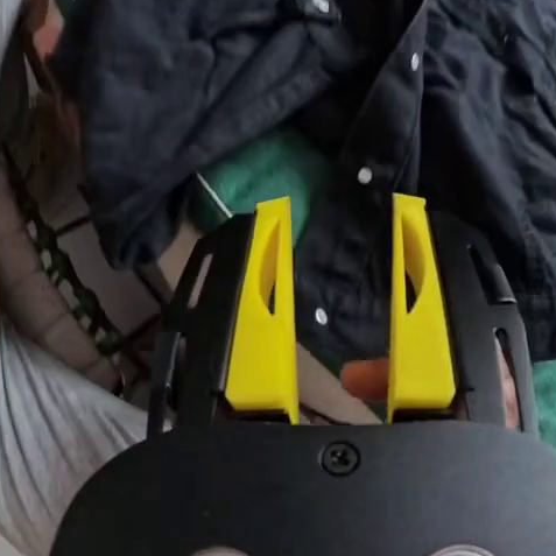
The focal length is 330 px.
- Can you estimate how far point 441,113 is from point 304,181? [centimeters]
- About 12.8 centimeters
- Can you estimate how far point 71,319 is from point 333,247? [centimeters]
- About 34.5 centimeters
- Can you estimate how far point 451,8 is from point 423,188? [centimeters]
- About 23.1 centimeters
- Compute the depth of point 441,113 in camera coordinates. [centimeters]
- About 22.1 centimeters
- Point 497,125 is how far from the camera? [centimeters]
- About 23.8 centimeters
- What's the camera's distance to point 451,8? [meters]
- About 0.242 meters
